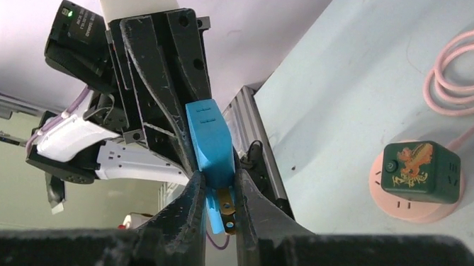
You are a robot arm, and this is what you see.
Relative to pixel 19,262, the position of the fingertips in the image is higher.
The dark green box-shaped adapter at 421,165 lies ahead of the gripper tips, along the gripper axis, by 9.3 centimetres.
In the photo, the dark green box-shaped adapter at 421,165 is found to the right of the gripper.
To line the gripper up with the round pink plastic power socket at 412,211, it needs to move 22.6 centimetres right.
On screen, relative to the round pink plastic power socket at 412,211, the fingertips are higher.
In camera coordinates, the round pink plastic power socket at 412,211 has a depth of 35.7 centimetres.
